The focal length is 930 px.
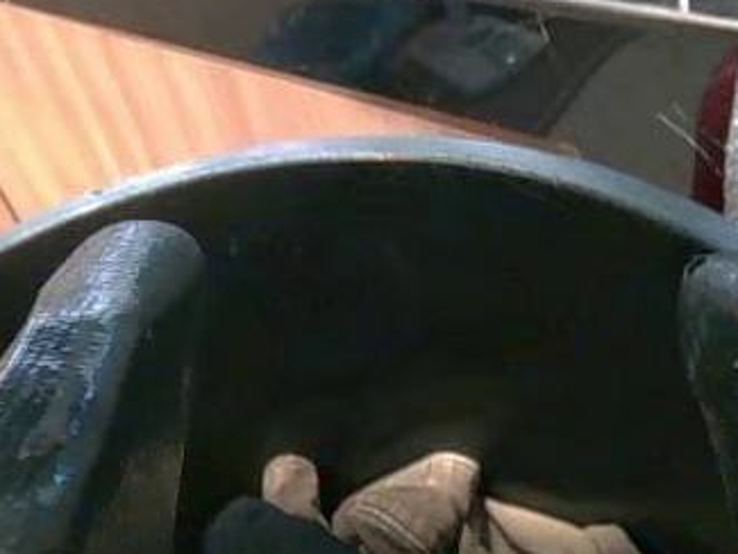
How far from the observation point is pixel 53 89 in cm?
85.4

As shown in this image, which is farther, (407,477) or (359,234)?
(407,477)

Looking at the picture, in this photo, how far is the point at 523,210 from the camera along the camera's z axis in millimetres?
231

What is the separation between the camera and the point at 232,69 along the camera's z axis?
0.675 m

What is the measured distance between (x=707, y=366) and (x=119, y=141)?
80.6 cm

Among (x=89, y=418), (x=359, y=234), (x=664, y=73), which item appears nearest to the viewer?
(x=89, y=418)

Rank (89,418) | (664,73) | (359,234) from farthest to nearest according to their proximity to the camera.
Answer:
(664,73)
(359,234)
(89,418)

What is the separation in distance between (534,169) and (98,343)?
0.544 feet

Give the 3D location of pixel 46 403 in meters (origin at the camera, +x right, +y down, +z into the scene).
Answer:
(-0.023, 0.009, 0.066)

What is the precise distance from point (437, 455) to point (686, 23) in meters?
0.229

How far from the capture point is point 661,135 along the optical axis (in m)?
0.456

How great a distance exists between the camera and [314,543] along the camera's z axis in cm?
30.0

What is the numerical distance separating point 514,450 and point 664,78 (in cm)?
22.0

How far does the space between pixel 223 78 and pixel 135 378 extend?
2.122 ft

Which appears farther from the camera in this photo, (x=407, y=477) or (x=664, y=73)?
(x=664, y=73)

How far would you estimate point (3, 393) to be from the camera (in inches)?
2.63

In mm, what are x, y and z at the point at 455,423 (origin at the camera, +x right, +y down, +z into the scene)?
(29, 48, 313)

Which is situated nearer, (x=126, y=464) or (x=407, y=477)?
(x=126, y=464)

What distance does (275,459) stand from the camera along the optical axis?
0.339m

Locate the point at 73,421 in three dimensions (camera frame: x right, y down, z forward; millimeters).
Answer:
(-21, 10, 65)

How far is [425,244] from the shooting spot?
0.257 meters

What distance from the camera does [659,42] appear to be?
0.421 metres

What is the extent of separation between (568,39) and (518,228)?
24.8 cm
